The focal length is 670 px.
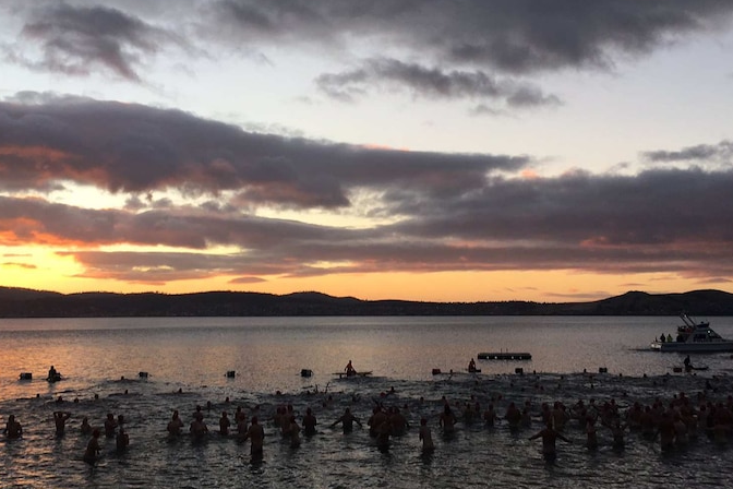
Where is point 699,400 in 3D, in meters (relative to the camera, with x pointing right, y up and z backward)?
(23.81, -11.13, -47.35)

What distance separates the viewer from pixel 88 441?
1385 inches

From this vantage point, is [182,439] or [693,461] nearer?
[693,461]

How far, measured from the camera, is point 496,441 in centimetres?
3614

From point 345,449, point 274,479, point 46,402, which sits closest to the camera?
point 274,479

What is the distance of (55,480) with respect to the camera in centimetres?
2880

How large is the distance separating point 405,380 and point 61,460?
44758mm

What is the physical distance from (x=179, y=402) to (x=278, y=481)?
28.5 meters

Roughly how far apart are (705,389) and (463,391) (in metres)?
20.6

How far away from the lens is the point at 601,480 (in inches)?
1096

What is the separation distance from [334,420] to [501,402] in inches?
584

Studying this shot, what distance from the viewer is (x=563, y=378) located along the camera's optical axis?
6906cm

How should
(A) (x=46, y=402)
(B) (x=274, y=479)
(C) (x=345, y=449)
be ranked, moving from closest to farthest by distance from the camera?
(B) (x=274, y=479) → (C) (x=345, y=449) → (A) (x=46, y=402)

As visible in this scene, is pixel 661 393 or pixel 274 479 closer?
pixel 274 479

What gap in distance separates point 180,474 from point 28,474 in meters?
6.80

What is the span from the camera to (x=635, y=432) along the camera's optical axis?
3766 cm

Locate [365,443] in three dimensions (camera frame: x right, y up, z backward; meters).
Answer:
(-0.03, -10.74, -35.87)

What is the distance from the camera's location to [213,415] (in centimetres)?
4629

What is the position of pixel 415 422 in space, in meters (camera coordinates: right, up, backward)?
(3.10, -11.39, -42.40)

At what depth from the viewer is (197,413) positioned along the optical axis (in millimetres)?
38931

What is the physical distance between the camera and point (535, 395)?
56958 mm

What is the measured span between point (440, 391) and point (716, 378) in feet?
94.4

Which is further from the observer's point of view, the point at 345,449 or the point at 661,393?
the point at 661,393
